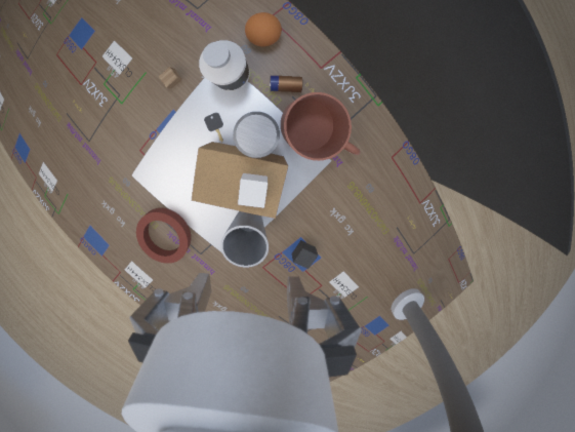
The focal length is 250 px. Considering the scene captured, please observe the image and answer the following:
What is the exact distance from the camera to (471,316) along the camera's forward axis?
1.653 metres

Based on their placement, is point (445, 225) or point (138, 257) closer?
point (138, 257)

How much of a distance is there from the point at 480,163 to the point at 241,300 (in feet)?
2.543

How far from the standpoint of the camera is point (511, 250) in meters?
1.425

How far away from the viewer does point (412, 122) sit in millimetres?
812

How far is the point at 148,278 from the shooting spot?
47.6 cm

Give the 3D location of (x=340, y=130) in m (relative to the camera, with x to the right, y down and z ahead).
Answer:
(0.081, -0.125, 0.345)

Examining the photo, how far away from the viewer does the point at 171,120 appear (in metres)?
0.358

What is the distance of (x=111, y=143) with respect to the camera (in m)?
0.359

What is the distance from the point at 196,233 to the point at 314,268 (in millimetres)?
244

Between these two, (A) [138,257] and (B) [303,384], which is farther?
(A) [138,257]

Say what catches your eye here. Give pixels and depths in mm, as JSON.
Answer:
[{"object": "mug", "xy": [317, 126], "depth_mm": 382}, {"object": "key", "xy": [214, 123], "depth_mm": 366}, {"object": "block", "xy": [252, 190], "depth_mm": 293}, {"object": "bottle", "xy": [222, 69], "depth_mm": 243}, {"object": "can", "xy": [256, 134], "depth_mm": 257}, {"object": "box", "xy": [228, 172], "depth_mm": 315}]

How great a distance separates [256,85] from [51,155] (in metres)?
0.477

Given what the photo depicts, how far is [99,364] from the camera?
160.3cm

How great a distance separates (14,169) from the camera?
857 mm

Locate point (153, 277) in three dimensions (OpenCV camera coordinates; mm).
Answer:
(-294, 142, 476)

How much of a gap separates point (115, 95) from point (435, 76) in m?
0.739

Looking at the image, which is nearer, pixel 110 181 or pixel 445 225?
pixel 110 181
